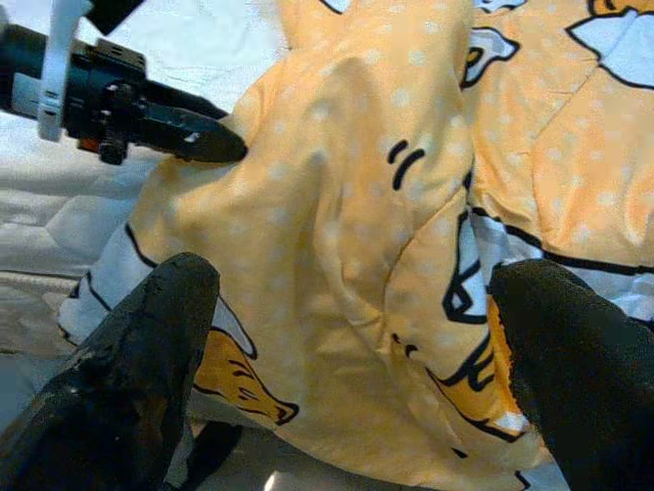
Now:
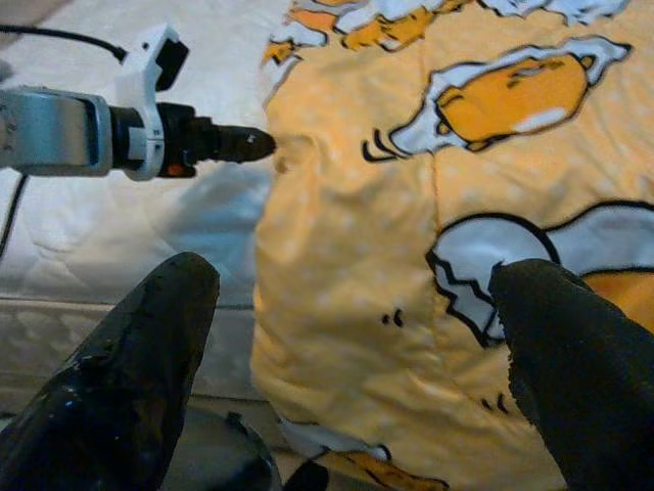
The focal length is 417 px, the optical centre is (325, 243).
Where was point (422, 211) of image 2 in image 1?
[256, 198]
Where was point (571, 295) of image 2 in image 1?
on the gripper
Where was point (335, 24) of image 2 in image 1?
out of view
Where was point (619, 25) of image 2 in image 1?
[515, 20]
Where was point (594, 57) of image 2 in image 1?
[480, 51]
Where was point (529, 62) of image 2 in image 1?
hidden
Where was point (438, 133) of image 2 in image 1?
hidden
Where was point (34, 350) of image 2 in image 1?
out of view
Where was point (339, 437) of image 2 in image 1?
hidden
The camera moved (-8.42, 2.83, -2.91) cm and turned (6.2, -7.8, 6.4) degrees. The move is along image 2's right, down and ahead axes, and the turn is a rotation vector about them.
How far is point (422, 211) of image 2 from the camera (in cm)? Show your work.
Same point in image 1: (256, 198)
Lens distortion: small
With the camera's turn undone = (256, 198) rotated by (-6.2, 7.8, -6.4) degrees = (312, 248)
Shift in x = 312 - 422 = -110 px
Pixels from centre = 312 - 325 = -13 px
Depth = (focal length * move right - pixels from centre * move ahead) / shift = (417 * (-8.42) - (-13) * (-2.91)) / (-110) = (-3511.14 - 37.83) / (-110) = -3548.97 / (-110) = 32.3 cm
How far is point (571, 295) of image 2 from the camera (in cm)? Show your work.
Same point in image 1: it moves with the camera, so can't triangulate
Depth ~ 7.8 cm
